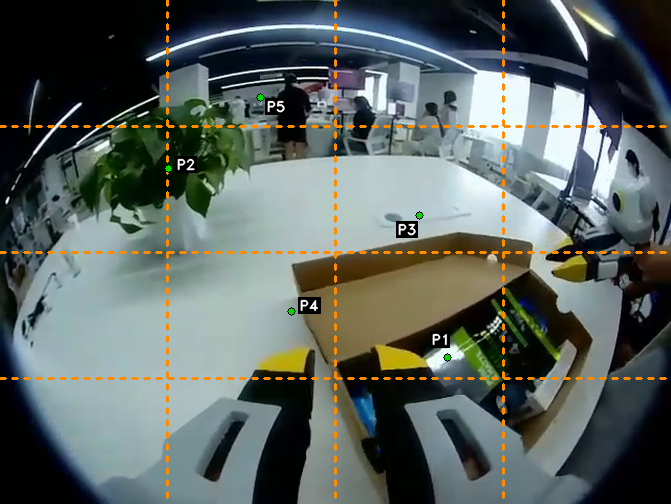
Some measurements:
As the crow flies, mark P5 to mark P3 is six hundred eighty-seven centimetres.
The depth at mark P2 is twenty-five centimetres.
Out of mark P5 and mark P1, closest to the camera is mark P1.
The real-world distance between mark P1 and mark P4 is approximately twenty centimetres.
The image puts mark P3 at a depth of fifty-two centimetres.
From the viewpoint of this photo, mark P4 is twenty-nine centimetres away.
